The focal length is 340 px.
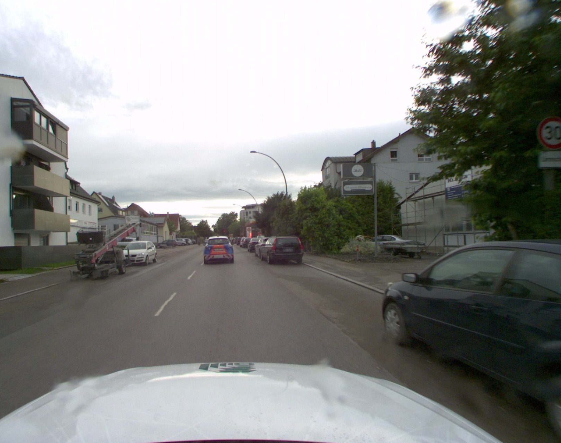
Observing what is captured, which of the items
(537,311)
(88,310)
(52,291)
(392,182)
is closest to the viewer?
(537,311)

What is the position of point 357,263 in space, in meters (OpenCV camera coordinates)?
(3.41, 1.95, 16.55)

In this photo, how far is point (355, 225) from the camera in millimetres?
24313

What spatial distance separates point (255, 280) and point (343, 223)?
1377 centimetres

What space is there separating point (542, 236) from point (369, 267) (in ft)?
39.2

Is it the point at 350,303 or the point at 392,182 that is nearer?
the point at 350,303

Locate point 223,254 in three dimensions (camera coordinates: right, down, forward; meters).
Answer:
(-3.20, 1.82, 18.07)

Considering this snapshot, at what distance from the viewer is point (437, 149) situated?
343 inches

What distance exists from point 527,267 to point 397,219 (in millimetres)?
32387

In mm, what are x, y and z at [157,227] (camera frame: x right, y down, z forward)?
(-25256, 1172, 65208)

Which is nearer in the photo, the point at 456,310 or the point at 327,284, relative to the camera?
the point at 456,310

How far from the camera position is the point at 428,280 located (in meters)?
4.37

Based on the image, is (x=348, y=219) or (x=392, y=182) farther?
(x=392, y=182)

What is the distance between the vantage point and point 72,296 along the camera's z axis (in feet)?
27.9

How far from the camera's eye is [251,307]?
278 inches

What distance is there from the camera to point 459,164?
8.27m

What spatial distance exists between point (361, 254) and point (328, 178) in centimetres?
3318

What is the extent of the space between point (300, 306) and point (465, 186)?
5.47 meters

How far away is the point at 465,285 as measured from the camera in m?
3.81

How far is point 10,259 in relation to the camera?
570 inches

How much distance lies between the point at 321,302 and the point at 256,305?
1.43m

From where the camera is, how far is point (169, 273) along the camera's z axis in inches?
548

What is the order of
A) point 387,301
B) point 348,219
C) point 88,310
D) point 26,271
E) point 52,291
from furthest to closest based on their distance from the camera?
point 348,219 > point 26,271 > point 52,291 > point 88,310 > point 387,301
